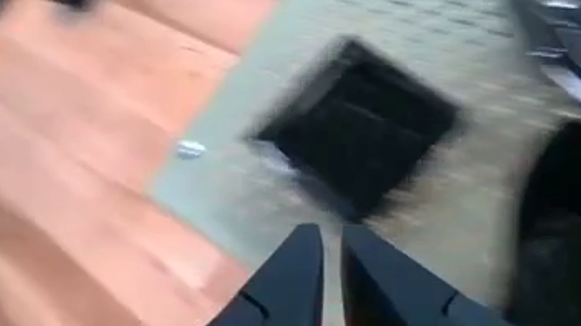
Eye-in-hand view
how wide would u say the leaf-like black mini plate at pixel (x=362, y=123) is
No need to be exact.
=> 6 centimetres
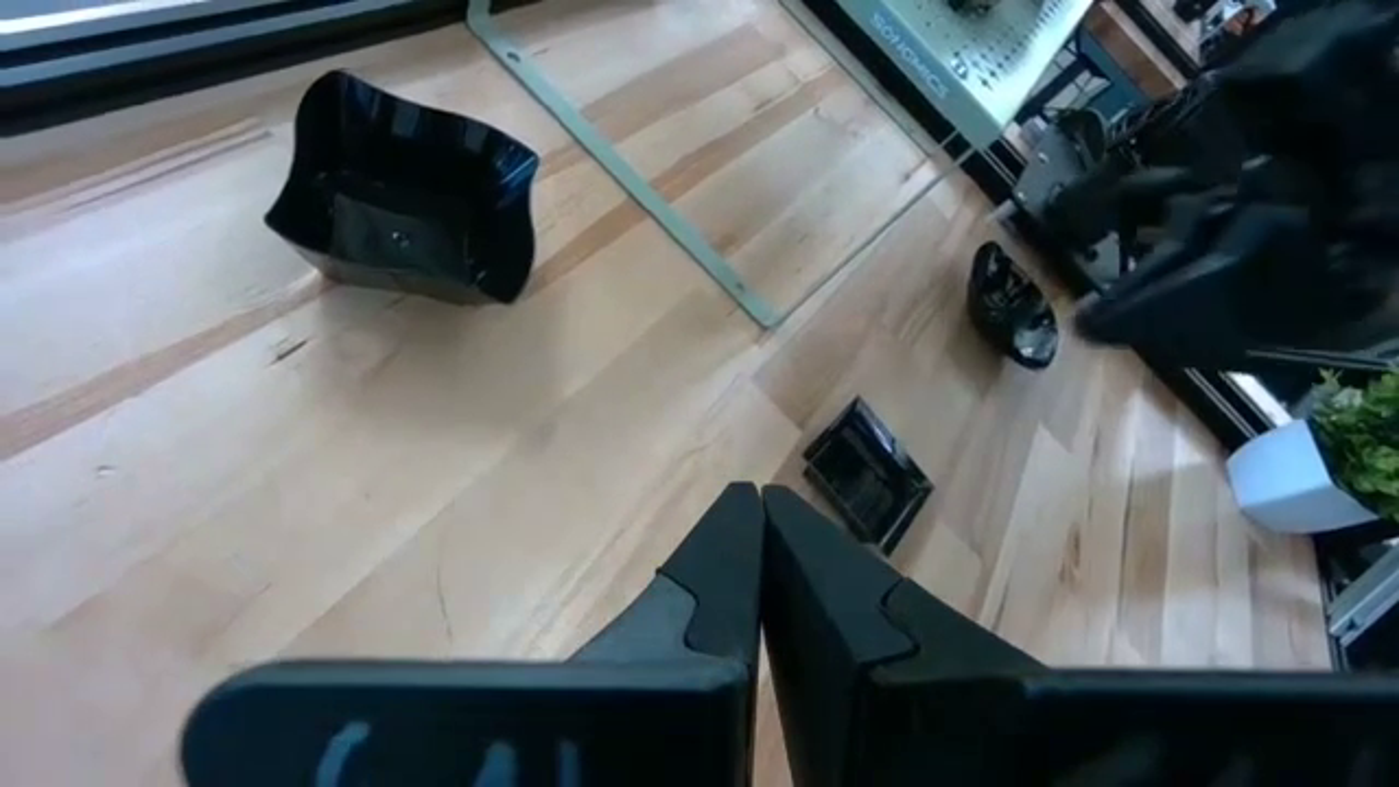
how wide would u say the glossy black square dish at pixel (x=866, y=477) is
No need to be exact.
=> 6 centimetres
